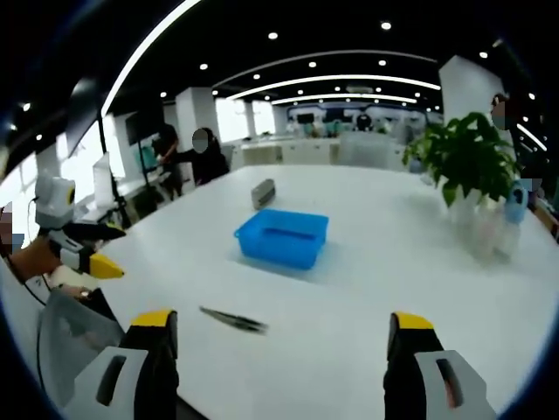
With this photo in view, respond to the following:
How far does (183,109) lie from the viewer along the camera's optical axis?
3.036 m

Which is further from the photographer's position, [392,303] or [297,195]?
[297,195]

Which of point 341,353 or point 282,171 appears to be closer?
point 341,353

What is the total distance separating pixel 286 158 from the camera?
9.019 feet

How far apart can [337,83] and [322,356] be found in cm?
578.7

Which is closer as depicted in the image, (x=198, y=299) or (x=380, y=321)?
(x=380, y=321)

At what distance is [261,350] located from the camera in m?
0.204

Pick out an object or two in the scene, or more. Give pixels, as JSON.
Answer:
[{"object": "bottle", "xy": [515, 200]}]

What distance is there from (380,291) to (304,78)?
478.3 centimetres

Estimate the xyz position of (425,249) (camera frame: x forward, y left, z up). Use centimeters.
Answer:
(32.5, -32.5, -6.0)

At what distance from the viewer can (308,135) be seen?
477.4cm

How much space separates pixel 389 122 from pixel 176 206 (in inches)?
234.22

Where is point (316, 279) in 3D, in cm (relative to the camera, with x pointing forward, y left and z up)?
(31.1, -6.1, -9.9)

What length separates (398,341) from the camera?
6.2cm

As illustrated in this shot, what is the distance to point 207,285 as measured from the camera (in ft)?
1.047

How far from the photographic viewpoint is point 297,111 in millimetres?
5108

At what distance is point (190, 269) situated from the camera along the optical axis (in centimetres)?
36.4

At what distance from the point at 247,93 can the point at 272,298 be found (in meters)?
5.434
